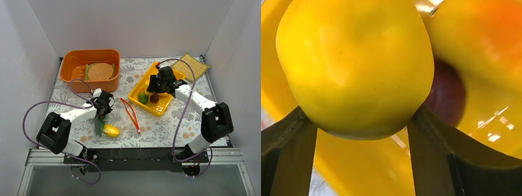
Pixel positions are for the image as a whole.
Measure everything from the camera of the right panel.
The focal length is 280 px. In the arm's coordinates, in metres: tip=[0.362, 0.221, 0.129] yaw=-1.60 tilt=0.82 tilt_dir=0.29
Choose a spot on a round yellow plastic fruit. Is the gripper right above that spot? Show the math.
Round yellow plastic fruit: at (355, 55)
Going straight down, the gripper lands at: (363, 104)
Gap right in the picture ≈ 0.011 m (measured in the arm's xy plane; from this camera angle, the point appears left of the landing spot)
Gap up in the picture ≈ 0.029 m
Picture right, in the arm's axes = (cos(yaw), sin(yaw)) = (cos(-1.60), sin(-1.60)) = (-0.029, -1.000)
Picture up, in the arm's axes = (-sin(yaw), cos(yaw)) = (1.000, -0.029)
Move = gap right × picture right + gap up × picture up = 0.011 × (-0.029, -1.000) + 0.029 × (1.000, -0.029) = (0.029, -0.012) m
Target = tip + move = (0.362, 0.221) + (0.029, -0.012) = (0.391, 0.209) m
Distance to move = √(0.029² + (-0.012)²) = 0.031 m
Lined up (within 0.02 m)? 0.031 ≥ 0.02, so no
